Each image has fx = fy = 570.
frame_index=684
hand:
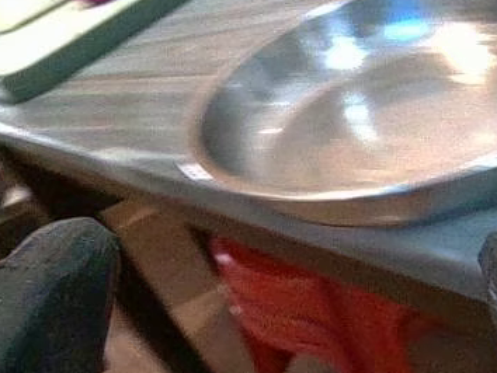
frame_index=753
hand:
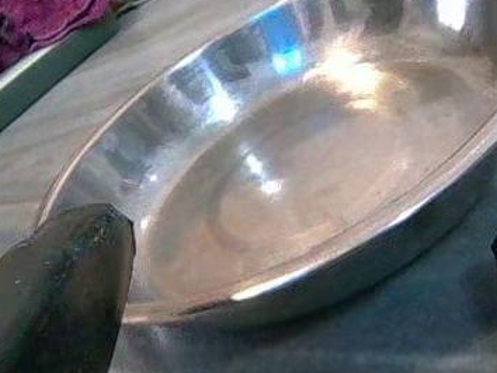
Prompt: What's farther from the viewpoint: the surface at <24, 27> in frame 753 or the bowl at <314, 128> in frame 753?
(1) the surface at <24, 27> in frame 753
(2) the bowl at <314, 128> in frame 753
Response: 1

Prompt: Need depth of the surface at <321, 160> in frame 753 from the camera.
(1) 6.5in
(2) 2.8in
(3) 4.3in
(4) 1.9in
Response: 1

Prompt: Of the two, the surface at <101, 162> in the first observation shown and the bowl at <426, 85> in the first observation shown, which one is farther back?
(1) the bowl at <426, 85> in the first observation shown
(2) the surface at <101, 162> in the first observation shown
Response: 2

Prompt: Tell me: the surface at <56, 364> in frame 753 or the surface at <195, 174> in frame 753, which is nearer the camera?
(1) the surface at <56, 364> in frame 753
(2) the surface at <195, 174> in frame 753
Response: 1

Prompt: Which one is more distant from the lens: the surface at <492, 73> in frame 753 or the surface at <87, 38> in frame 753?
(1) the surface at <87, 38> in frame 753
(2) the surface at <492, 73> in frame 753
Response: 1

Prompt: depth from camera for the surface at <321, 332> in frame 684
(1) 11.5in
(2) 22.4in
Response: 2

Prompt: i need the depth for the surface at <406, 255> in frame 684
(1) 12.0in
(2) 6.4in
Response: 2

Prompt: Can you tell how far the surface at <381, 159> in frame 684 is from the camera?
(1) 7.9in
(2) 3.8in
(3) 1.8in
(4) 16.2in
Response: 1

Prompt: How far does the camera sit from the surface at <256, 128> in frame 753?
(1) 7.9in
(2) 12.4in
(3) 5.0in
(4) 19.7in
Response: 1

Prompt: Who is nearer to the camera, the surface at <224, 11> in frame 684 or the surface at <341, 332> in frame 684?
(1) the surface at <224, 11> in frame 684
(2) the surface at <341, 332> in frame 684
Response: 1

